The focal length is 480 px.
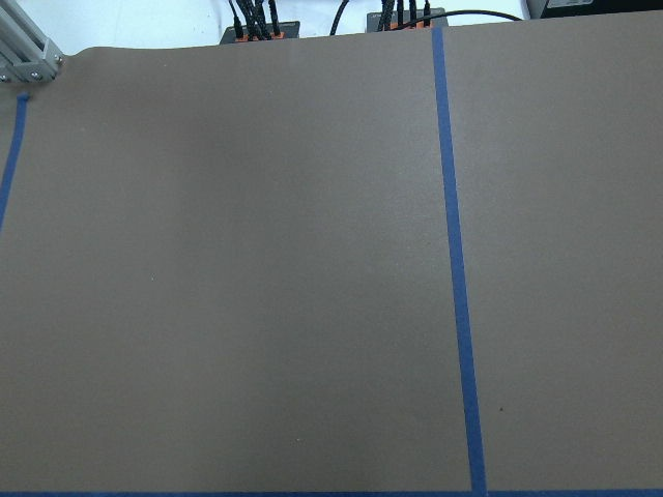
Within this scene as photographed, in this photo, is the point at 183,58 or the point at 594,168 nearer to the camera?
the point at 594,168

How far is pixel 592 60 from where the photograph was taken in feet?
1.397

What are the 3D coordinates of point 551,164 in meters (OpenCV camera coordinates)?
(0.183, -0.069, 0.396)

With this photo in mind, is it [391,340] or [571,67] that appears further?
[571,67]

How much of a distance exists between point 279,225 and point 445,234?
0.450 ft

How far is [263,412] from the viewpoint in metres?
0.352

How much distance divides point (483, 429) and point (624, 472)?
3.70 inches

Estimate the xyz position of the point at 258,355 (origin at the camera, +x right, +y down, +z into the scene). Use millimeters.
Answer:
(-56, 84, 366)

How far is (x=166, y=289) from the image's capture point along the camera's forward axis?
1.283 ft

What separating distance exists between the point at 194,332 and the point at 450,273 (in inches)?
8.12

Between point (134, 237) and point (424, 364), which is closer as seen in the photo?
point (424, 364)

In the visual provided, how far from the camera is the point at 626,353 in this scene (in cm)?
34.3

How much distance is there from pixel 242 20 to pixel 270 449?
0.470 m

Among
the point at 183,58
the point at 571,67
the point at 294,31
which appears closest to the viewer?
the point at 571,67

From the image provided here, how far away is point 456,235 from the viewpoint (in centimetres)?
38.4

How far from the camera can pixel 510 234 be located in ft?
1.247

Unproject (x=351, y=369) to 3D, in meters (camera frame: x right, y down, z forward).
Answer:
(0.015, 0.091, 0.357)

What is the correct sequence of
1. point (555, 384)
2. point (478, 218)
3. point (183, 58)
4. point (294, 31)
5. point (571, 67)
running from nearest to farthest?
point (555, 384) → point (478, 218) → point (571, 67) → point (183, 58) → point (294, 31)

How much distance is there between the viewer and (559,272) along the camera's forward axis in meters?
0.366

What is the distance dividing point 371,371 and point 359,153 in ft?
0.605

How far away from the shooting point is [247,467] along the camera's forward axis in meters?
0.340

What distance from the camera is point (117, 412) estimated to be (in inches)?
14.21

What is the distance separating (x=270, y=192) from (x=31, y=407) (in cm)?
25.2
